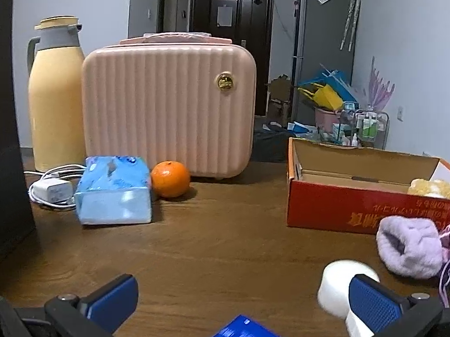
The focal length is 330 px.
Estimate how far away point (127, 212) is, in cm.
42.4
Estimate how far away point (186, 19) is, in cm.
407.6
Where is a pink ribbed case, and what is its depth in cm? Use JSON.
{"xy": [156, 103], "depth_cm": 51.7}
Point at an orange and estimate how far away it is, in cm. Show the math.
Position in the image: (171, 177)
Endpoints: (168, 161), (173, 197)
Size in the image = sqrt((173 - 168)**2 + (197 - 161)**2) = 36 px
True size ~ 5.8 cm
Depth = focal length * true size / size in the image = 330 * 5.8 / 36 = 53.2 cm
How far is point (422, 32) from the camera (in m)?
1.481
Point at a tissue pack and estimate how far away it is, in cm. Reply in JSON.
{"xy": [114, 185], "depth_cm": 41.5}
